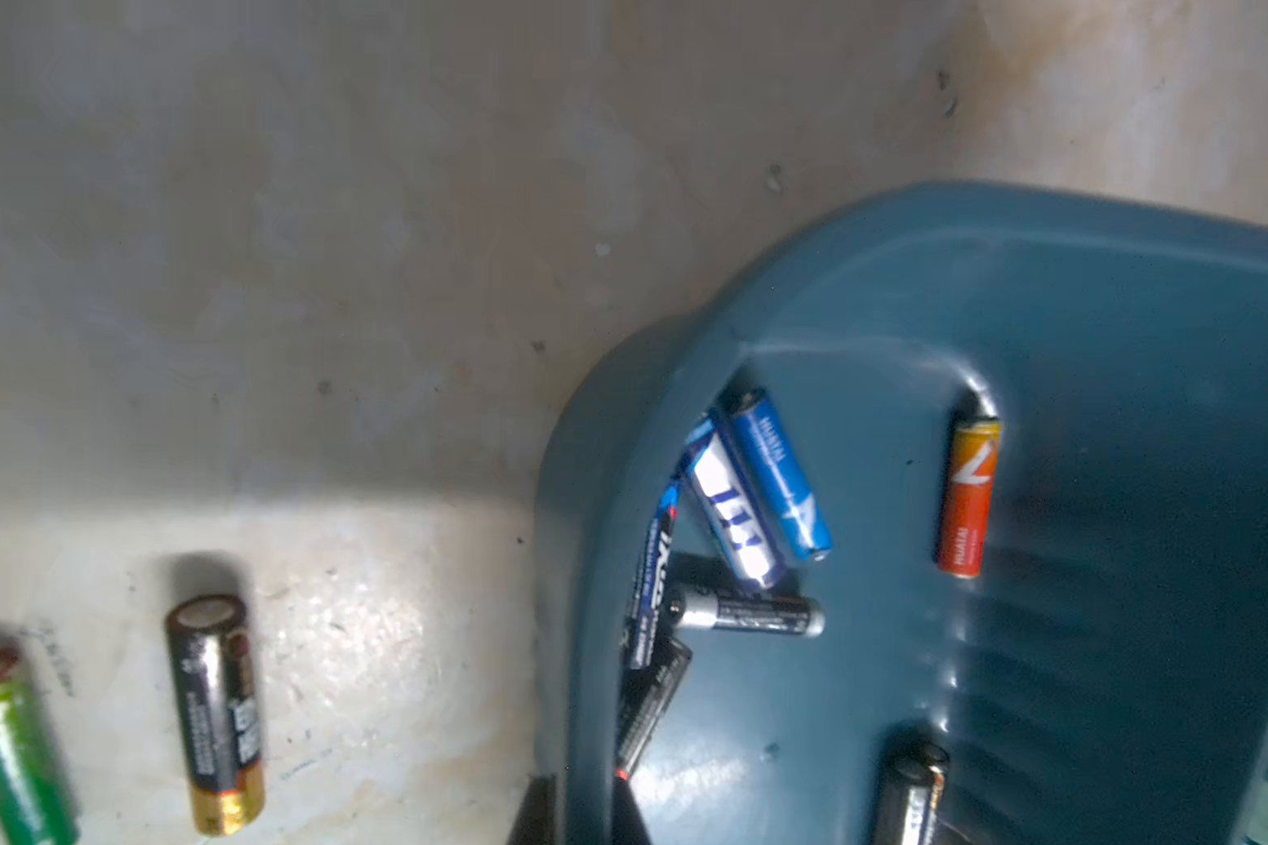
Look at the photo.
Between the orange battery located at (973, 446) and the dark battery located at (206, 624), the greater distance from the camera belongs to the orange battery.
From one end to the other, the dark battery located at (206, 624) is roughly 5.1 centimetres.
